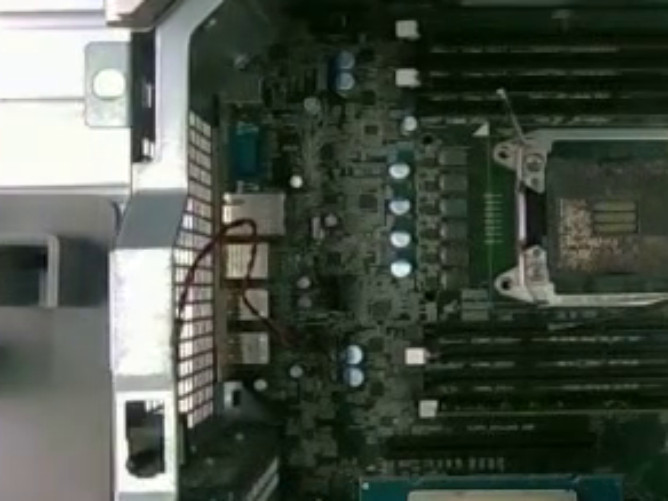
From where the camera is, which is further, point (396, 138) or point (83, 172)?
point (83, 172)

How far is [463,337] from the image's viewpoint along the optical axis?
0.380 metres

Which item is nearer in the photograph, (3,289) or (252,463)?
(252,463)

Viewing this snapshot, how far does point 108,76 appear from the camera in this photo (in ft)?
0.858

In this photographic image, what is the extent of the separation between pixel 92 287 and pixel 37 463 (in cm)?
8.1

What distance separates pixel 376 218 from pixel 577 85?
0.104 metres

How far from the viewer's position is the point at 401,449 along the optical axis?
1.243 ft

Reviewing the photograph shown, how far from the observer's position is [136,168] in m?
0.260

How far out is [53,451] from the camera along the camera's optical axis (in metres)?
0.411

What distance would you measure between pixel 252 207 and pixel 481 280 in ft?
0.331

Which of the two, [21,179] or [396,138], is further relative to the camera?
[21,179]

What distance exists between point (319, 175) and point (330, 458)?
0.121 metres

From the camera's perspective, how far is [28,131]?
0.422 m

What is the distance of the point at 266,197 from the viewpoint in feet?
1.195

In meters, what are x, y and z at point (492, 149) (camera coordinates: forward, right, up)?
(0.384, 0.069, 0.043)

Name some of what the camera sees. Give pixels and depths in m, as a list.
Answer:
- dark square socket (607, 220): 0.377 m

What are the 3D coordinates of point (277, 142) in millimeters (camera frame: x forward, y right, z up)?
(394, -23, 46)

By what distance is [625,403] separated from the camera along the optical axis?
37.4 centimetres
